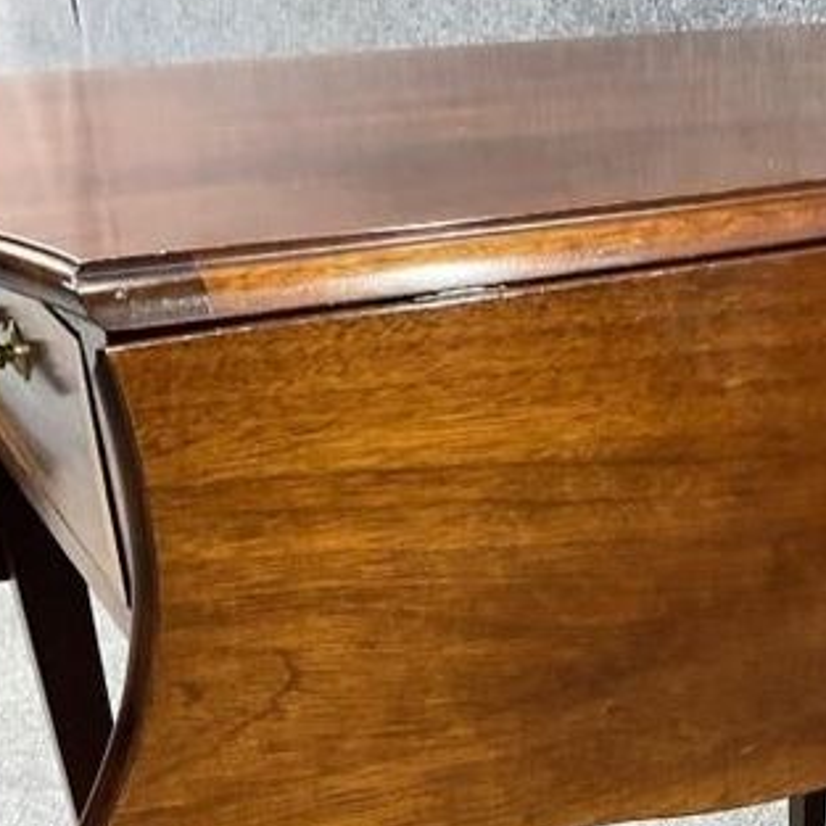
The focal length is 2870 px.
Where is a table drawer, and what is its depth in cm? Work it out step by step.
Location: (56, 439)
Edges: (9, 291), (117, 616)
Apparent span = √((117 - 9)² + (616 - 291)²) = 342 px
Real span ≈ 17.2 cm
Distance from the camera = focal length · real span / apparent span = 2870 · 17.2 / 342 = 144.3 cm
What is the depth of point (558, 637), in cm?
145.4
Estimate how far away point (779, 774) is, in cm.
156.8
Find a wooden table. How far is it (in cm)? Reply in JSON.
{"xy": [637, 481], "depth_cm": 144.1}
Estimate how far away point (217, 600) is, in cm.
136.1
